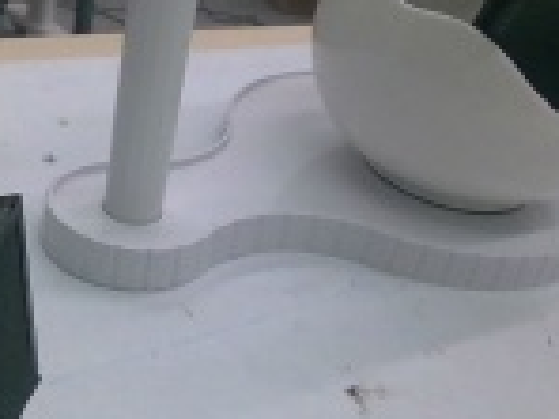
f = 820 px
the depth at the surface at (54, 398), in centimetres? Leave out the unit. 21.3
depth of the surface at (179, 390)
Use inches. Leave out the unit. 8.9
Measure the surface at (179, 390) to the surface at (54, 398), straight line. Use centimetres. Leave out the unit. 3.4
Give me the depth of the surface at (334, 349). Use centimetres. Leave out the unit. 25.7
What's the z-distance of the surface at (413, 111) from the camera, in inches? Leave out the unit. 11.4
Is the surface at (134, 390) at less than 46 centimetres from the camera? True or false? true
